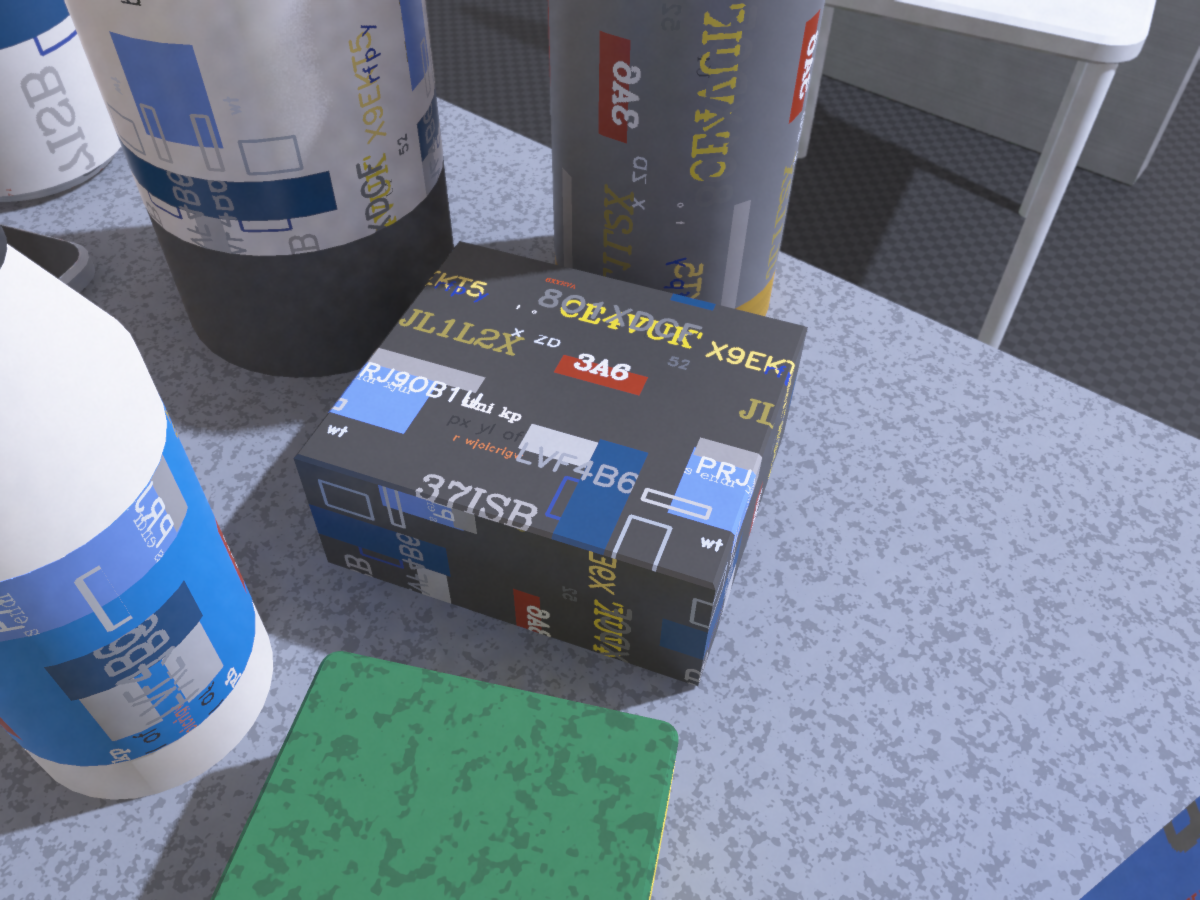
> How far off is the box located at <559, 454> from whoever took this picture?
19.8 cm
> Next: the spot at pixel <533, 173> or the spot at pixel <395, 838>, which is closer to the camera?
the spot at pixel <395, 838>
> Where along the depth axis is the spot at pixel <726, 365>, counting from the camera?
21.5 cm
